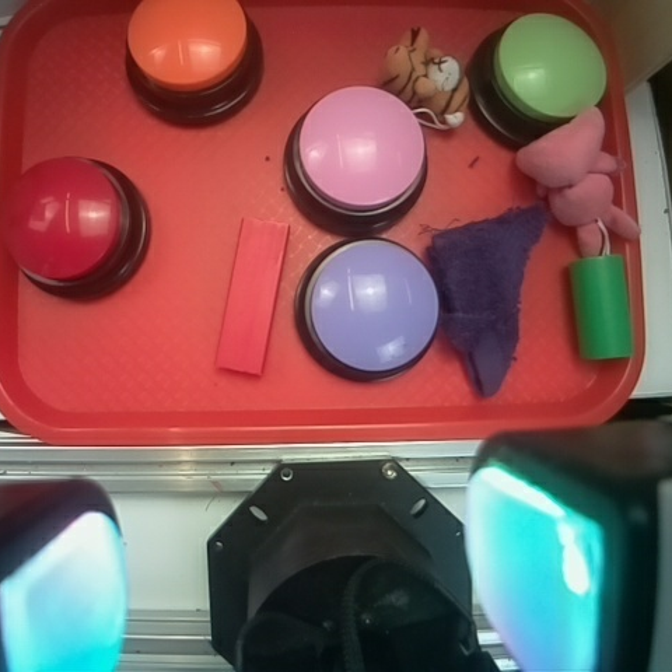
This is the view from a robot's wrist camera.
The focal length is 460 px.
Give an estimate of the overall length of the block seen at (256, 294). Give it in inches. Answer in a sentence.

End to end, the block seen at (256, 294) spans about 3.5 inches.

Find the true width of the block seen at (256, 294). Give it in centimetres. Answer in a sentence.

A grasp on the block seen at (256, 294) requires a jaw opening of about 2.7 centimetres.

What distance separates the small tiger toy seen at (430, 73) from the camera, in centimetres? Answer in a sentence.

The distance from the camera to the small tiger toy seen at (430, 73) is 26.3 centimetres.

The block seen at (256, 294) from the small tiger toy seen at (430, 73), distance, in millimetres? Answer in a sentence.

distance from the block seen at (256, 294) to the small tiger toy seen at (430, 73) is roughly 165 millimetres

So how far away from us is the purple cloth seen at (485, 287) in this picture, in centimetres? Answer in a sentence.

Relative to the camera, the purple cloth seen at (485, 287) sits at a depth of 26.9 centimetres.

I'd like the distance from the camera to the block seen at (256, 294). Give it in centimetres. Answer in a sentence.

The block seen at (256, 294) appears at a camera distance of 27.2 centimetres.

